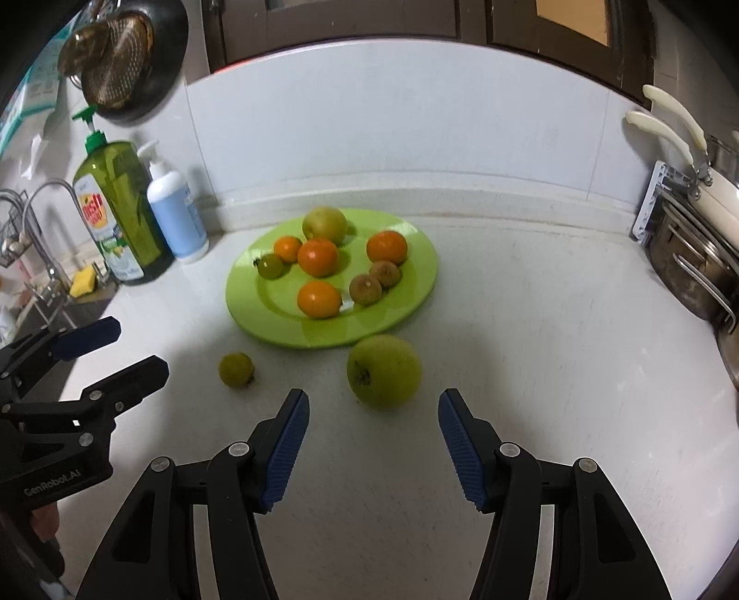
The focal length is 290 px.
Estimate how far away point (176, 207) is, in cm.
27.7
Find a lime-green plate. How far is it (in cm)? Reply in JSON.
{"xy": [263, 307], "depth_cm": 25.5}
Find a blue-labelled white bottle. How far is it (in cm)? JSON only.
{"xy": [167, 192], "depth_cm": 25.8}
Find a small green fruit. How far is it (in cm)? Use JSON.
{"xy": [383, 365], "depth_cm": 16.8}
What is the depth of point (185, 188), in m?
0.279
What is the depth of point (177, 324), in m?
0.263
